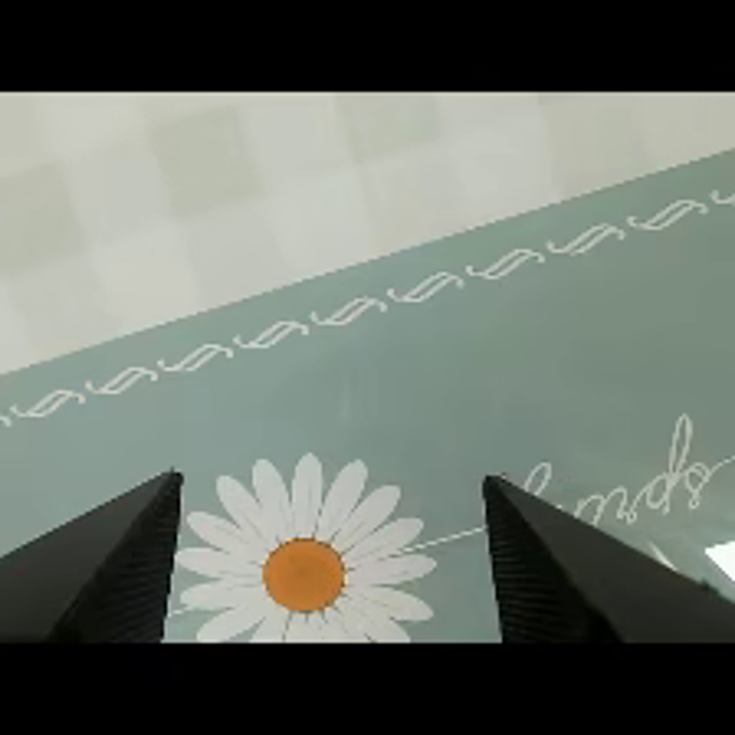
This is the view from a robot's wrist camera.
- Give the 3D distance separating the spot at (251,434) and the spot at (47,467). Report lengths in cm. Roughly is fine.
- 9 cm
- How far is the spot at (615,556) from the spot at (234,218)? Report lengths in cm. Roughly is fine.
- 26 cm
- How far does the spot at (615,556) lie from the point of view of this shot? Report lengths in cm. Roughly is fine.
- 9 cm
- camera to the spot at (536,165) distance pls
Report lengths in cm. Roughly is fine.
- 32 cm
- Compute the depth of the spot at (231,326) in camera coordinates. Report lengths in cm. Roughly is fine.
- 34 cm
- how far apart the spot at (536,165) and the spot at (526,316)
Report lengths in cm. Roughly is fine.
- 6 cm
